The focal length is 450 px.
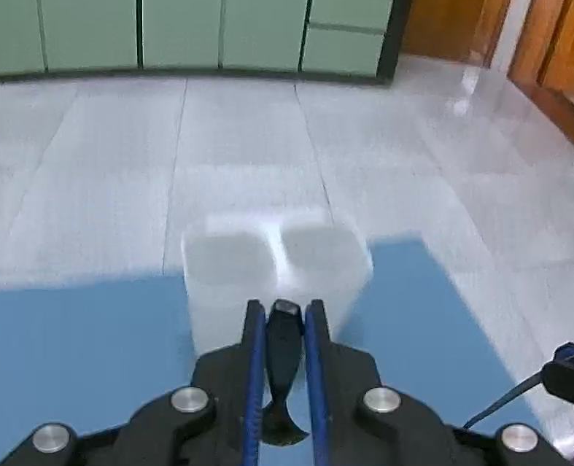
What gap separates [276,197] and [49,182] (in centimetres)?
74.8

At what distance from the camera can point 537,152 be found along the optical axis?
1.885 m

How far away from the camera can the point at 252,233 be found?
37.9 centimetres

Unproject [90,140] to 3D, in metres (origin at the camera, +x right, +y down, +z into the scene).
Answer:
(-0.718, -0.332, 1.504)

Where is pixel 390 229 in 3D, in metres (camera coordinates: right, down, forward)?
(0.319, -0.010, 1.359)

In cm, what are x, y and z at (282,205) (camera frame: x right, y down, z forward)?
(-1.3, -8.5, 137.3)

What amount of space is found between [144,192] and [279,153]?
506 mm

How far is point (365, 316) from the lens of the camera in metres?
0.472

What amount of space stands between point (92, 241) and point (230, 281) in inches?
37.47

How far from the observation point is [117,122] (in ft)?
5.259

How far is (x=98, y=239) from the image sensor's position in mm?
1173

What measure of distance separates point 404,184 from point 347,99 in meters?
0.612

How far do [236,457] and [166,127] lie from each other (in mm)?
1663

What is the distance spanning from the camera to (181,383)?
1.271 feet

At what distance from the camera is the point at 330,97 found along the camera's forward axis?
6.382 ft

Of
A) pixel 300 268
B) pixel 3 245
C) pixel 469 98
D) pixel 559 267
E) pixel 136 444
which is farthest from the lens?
pixel 469 98

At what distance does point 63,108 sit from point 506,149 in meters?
1.949

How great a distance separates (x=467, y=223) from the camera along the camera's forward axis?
4.666 ft

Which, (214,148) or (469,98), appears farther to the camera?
(469,98)

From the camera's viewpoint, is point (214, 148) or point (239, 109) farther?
point (239, 109)

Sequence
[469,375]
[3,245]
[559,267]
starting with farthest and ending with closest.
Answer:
[559,267] > [3,245] > [469,375]

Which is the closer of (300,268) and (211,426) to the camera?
(211,426)

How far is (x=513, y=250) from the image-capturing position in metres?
1.352
